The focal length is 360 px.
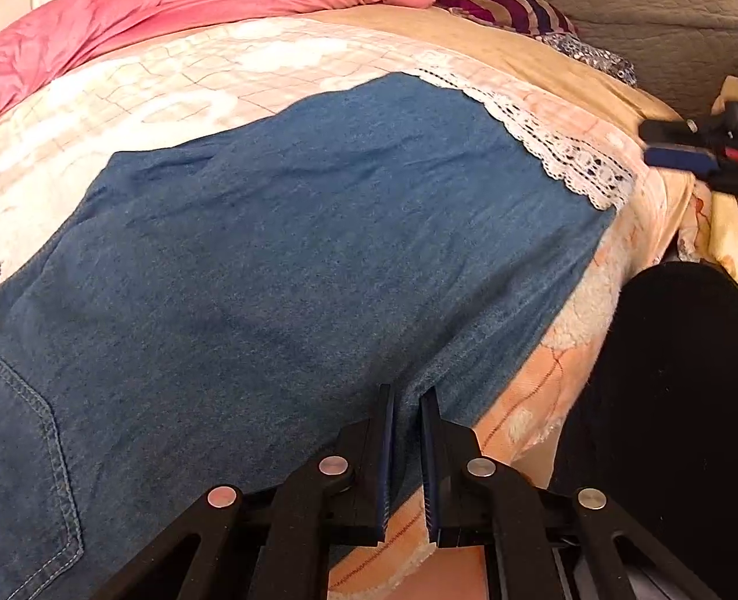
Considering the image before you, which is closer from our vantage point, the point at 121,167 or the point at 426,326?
the point at 426,326

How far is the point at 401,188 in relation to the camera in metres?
0.168

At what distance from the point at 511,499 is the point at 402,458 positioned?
0.143 feet

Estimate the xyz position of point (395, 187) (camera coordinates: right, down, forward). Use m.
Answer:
(0.012, -0.054, 0.167)

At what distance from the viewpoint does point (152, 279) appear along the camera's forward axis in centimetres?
12.1

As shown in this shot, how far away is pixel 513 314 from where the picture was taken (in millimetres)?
136

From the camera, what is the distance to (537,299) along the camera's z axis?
144 millimetres

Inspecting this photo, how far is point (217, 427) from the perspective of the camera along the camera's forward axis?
10.0 cm

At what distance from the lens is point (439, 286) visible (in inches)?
5.41

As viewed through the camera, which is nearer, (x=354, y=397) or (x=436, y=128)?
(x=354, y=397)

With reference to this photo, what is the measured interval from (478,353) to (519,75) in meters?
0.450

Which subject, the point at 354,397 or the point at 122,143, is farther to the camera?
the point at 122,143

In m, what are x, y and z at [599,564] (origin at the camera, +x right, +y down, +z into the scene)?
(0.037, 0.044, 0.038)

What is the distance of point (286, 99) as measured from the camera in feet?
0.824

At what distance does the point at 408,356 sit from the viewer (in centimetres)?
12.0

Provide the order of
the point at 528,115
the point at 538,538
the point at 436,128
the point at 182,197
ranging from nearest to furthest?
the point at 538,538 < the point at 182,197 < the point at 436,128 < the point at 528,115

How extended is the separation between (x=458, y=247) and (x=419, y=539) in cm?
11.6

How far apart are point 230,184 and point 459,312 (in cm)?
11.5

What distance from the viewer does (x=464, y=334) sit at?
0.412 ft

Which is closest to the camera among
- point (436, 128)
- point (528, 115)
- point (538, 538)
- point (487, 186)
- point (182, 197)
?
point (538, 538)

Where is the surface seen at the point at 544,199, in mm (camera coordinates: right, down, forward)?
(100, -59, 185)

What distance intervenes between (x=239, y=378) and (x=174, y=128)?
21.9 centimetres

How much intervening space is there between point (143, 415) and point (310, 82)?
29.9cm
